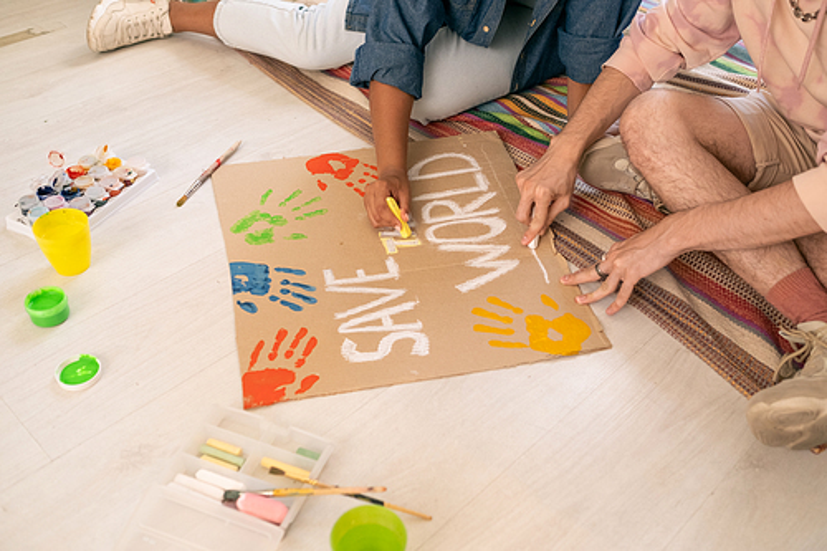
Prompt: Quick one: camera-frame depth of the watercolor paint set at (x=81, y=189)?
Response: Around 5.5ft

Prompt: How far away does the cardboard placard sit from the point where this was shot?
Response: Around 5.0ft

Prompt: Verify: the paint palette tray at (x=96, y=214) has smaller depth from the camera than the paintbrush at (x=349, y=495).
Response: No

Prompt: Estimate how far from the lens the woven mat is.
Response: Around 5.5ft

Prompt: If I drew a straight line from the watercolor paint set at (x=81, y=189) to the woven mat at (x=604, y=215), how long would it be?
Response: Around 3.3ft

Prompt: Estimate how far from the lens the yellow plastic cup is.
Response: Around 4.8ft

